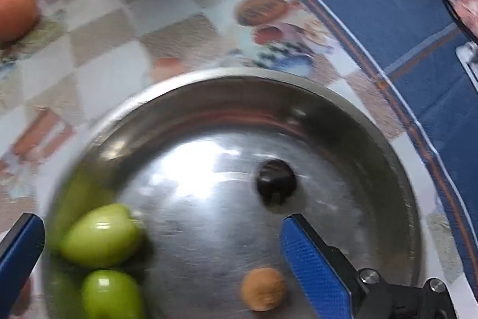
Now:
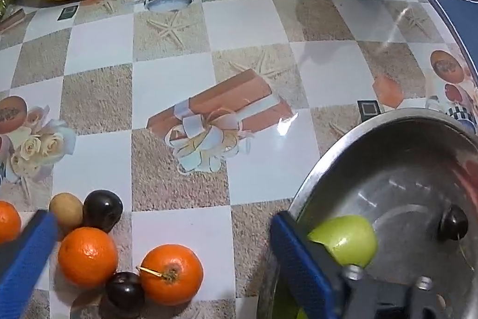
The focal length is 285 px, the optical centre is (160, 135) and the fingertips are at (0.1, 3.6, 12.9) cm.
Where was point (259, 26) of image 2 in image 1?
[56, 65]
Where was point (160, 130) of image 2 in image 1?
out of view
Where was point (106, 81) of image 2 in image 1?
out of view
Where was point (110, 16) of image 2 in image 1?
out of view
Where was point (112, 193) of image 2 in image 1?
out of view
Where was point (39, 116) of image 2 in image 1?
out of view
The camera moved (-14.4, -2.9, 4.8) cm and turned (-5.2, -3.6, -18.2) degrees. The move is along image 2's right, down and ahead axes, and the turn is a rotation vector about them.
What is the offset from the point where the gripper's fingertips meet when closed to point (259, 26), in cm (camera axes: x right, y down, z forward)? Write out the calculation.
Same point in image 1: (56, 65)
Lens distortion: too large to triangulate
Depth ≈ 22.3 cm
Right of the camera ≈ 8.6 cm
Down from the camera ≈ -9.5 cm
From the fingertips = (right, down, depth) − fingertips = (8.6, -9.5, 22.3) − (0.1, 3.6, 12.9) = (8.5, -13.1, 9.4) cm
Is that point where the fingertips would close? no
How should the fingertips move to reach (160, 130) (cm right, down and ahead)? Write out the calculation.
Same point in image 1: out of view, so can't triangulate
Depth ≈ 20.8 cm
Right of the camera = (x − centre x) × depth ÷ focal length = (160 − 160) × 20.8 ÷ 285 = 0.0 cm
Down from the camera = (y − centre y) × depth ÷ focal length = (130 − 135) × 20.8 ÷ 285 = -0.4 cm
From the fingertips = (right, down, depth) − fingertips = (0.0, -0.4, 20.8) − (0.1, 3.6, 12.9) = (-0.1, -4.0, 7.9) cm
Is that point where the fingertips would close? no
